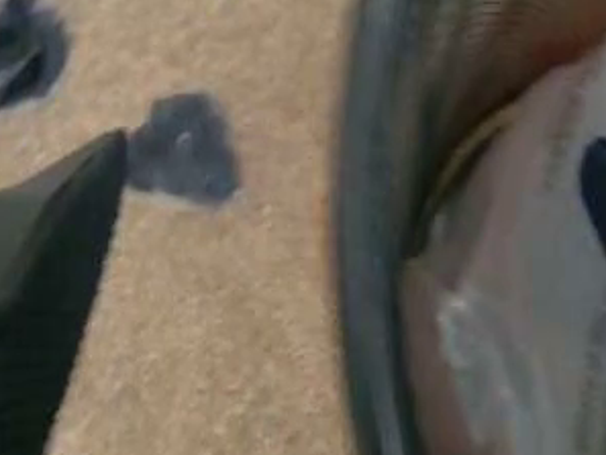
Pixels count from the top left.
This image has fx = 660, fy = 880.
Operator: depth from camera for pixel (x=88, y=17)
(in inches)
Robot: About 14.8 in.
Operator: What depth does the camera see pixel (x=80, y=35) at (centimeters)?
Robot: Close to 37.4 cm.
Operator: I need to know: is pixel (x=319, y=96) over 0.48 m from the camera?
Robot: no
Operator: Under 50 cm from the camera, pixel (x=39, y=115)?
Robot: yes
